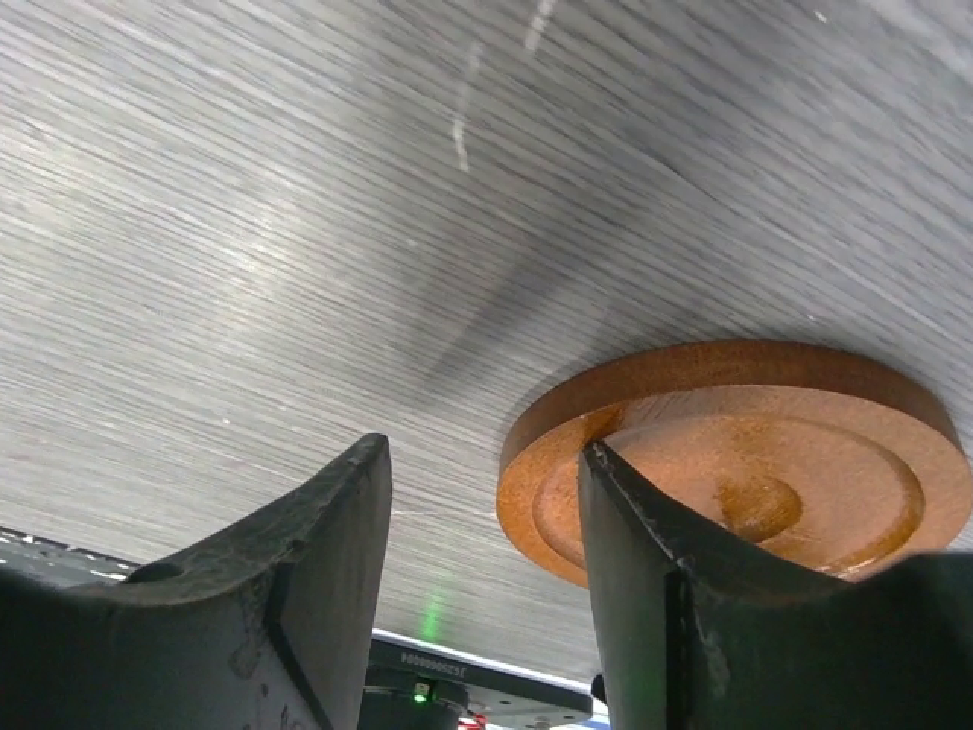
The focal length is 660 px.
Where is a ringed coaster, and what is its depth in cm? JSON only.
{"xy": [779, 432], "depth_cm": 13.9}
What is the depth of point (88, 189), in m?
0.115
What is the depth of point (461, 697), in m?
0.331
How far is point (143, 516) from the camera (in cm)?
22.6
